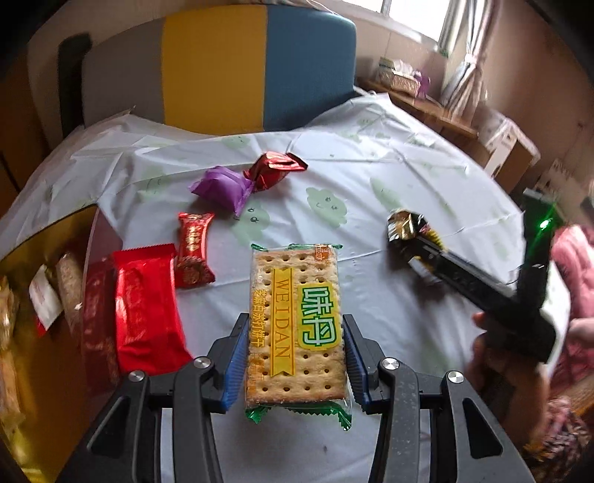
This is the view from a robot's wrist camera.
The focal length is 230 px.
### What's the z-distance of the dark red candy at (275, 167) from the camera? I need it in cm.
Looks like 24.2 cm.

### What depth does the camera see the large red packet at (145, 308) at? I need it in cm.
It's about 13.9 cm away.

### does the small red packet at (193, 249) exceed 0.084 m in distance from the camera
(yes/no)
Yes.

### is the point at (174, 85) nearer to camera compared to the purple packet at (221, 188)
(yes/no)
No.

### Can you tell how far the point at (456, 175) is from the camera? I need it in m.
I'd say 0.376 m.

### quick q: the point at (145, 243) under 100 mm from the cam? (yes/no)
No.

